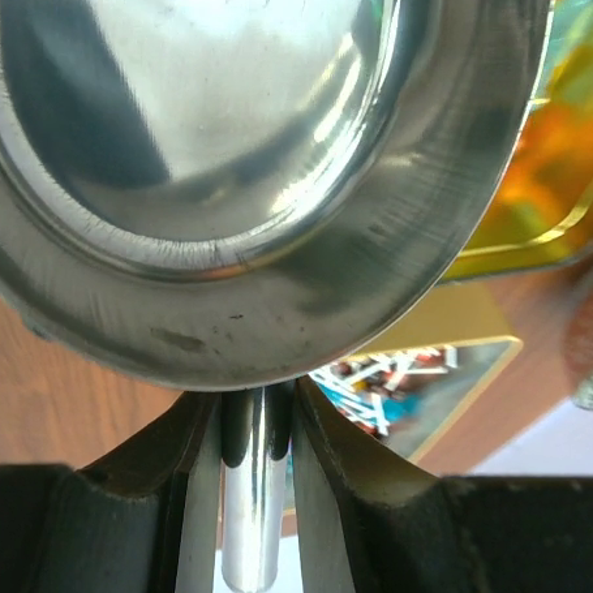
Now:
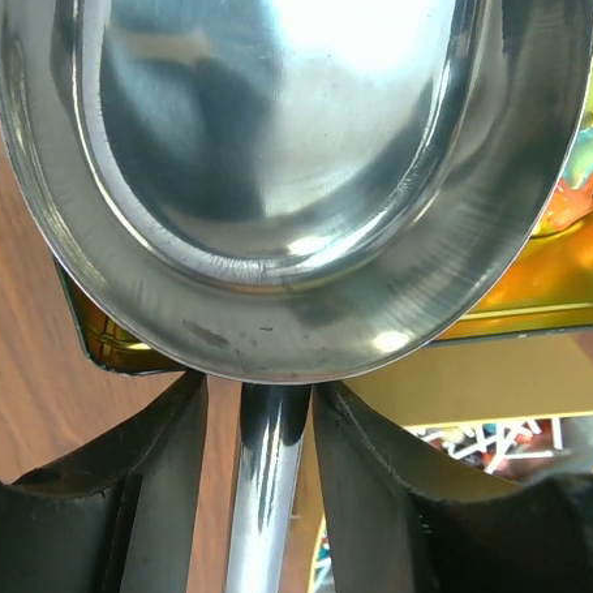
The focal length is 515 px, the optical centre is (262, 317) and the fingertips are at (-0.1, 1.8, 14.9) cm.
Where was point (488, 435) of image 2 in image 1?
[390, 357]
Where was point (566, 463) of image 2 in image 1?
[454, 377]
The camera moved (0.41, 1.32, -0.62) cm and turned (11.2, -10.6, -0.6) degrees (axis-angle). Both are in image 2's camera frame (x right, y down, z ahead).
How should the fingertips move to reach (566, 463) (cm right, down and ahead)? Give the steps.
Same point in image 1: (454, 377)
Lens distortion: small
Without the rotation = (454, 377) rotated by (-11.2, 10.6, 0.6) degrees = (583, 497)
Shift in y = 497 - 463 = 34 px
Pixels from centre = 497 - 317 = 180 px
Depth = (focal length * move down - pixels from centre * move ahead) / shift = (515 * 1.32 - 180 * (-0.62)) / 34 = (679.8 - (-111.6)) / 34 = 791.4 / 34 = 23.3 cm
Right of the camera: about 14.0 cm
Down from the camera: about 6.7 cm
From the fingertips = (right, down, depth) - fingertips = (14.0, 6.7, 23.3) - (-0.1, 1.8, 14.9) = (14.1, 4.9, 8.4) cm
Would closing now pinch that exact spot? no
